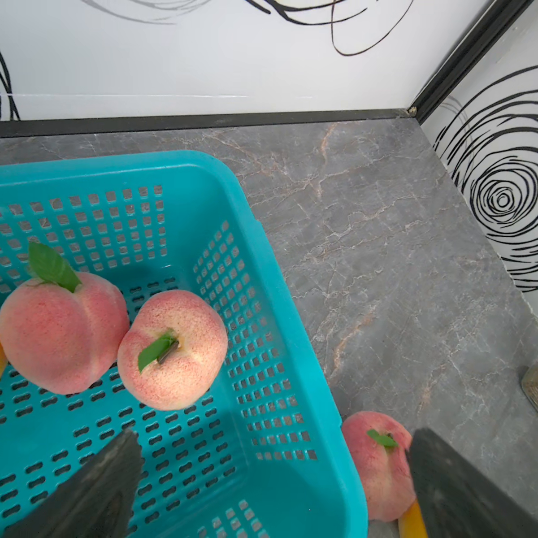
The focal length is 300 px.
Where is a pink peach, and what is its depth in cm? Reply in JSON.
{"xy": [62, 331], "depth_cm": 17.7}
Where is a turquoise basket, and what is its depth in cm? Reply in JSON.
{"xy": [149, 221], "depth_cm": 23.8}
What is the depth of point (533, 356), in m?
0.417
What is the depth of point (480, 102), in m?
0.503
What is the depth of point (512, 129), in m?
0.474
